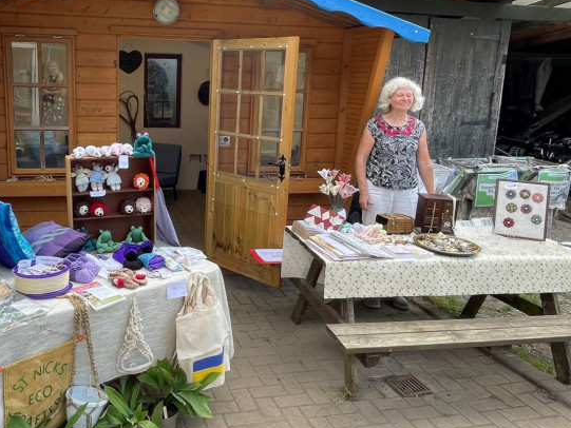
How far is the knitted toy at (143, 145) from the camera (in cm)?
377.1
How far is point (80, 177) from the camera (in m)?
3.590
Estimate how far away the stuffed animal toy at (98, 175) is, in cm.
360.7
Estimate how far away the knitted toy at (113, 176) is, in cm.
367.0
